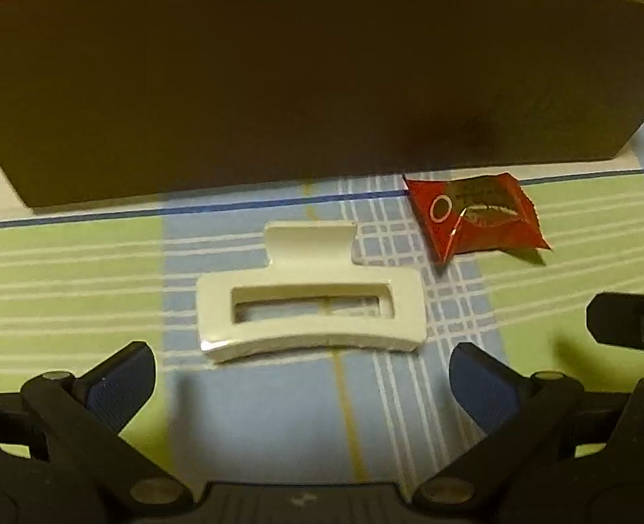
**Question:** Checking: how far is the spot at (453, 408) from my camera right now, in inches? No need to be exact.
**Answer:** 8

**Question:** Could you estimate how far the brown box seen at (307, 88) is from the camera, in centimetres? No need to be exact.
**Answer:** 18

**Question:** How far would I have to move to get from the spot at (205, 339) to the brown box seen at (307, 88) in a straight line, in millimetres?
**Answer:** 100

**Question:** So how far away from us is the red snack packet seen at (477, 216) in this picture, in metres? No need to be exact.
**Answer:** 0.21

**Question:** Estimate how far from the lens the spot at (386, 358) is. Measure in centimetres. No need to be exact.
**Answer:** 20

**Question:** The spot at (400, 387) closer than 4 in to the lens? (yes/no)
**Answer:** no

